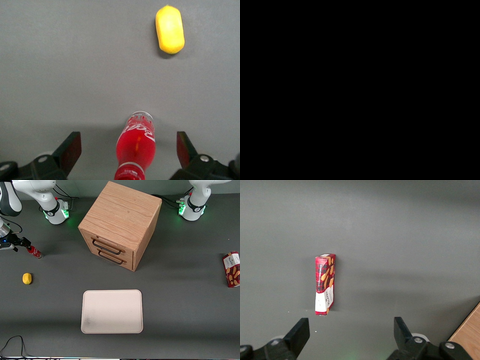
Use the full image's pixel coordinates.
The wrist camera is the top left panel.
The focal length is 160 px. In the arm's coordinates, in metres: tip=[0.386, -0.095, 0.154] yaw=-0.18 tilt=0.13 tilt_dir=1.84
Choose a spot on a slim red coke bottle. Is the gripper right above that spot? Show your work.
Slim red coke bottle: pixel (136, 146)
Spot straight below the gripper: (137, 104)
Gap right in the image ≈ 0.006 m
Gap up in the image ≈ -0.024 m
Image right, in the arm's axes = (cos(yaw), sin(yaw)) = (cos(-0.18), sin(-0.18)) = (0.984, -0.179)
Image up, in the arm's axes = (-sin(yaw), cos(yaw)) = (0.179, 0.984)
Move = gap right × image right + gap up × image up = 0.006 × (0.984, -0.179) + (-0.024) × (0.179, 0.984) = (0.002, -0.025) m
Goal = tip + move = (0.386, -0.095) + (0.002, -0.025) = (0.388, -0.120) m
Length of the move = √(0.002² + (-0.025)²) = 0.025 m
Lined up (within 0.02 m)? 0.025 ≥ 0.02, so no
